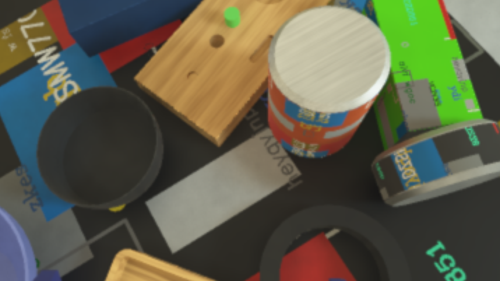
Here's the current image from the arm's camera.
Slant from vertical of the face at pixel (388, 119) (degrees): 0 deg
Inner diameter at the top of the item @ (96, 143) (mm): 99 mm
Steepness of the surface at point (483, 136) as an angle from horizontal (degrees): 20 deg
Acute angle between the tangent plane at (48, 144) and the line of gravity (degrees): 5 deg
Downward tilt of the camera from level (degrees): 72 deg
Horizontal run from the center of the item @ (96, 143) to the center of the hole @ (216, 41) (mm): 136 mm
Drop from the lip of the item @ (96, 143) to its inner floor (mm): 34 mm
